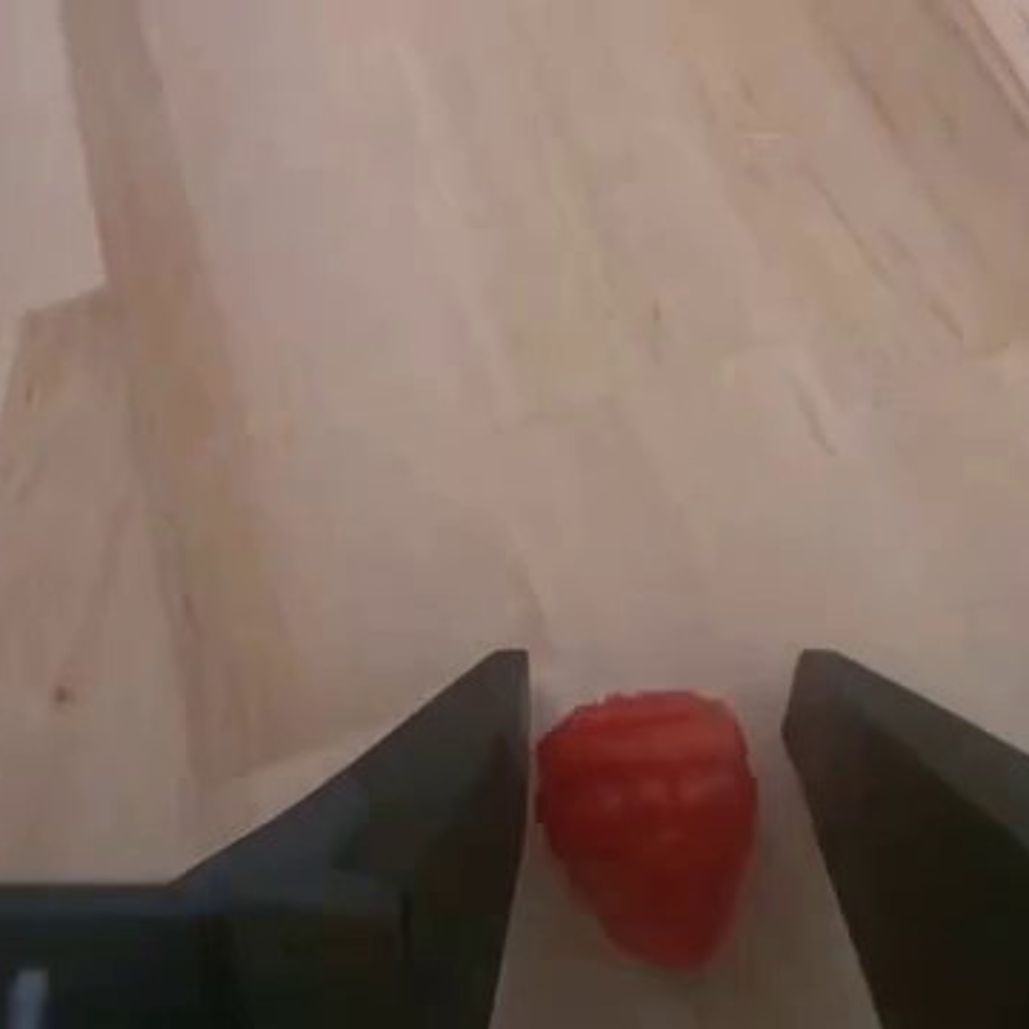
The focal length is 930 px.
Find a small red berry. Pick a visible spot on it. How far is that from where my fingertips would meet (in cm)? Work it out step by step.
Where the fingertips would meet: at (680, 679), depth ≈ 10.9 cm
Small red berry: at (653, 816), depth ≈ 9.2 cm
Forward = object depth - fingertip depth = 9.2 - 10.9 = -1.7 cm
Right of the fingertips ≈ -0.4 cm
Down from the fingertips ≈ 1.1 cm
Distance = √(forward² + right² + down²) = √((-1.7)² + (-0.4)² + 1.1²) = 2.1 cm
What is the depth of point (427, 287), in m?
0.132
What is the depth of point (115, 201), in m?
0.140
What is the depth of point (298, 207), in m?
0.138
